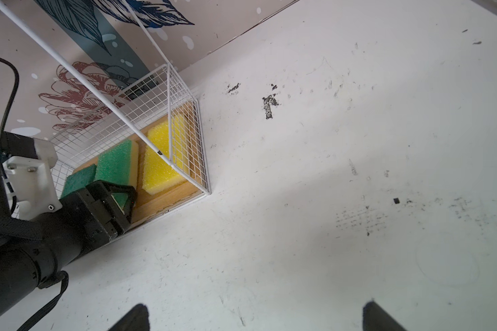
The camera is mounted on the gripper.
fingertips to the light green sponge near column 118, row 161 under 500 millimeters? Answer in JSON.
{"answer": true}
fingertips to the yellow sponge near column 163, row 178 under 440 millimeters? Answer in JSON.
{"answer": true}
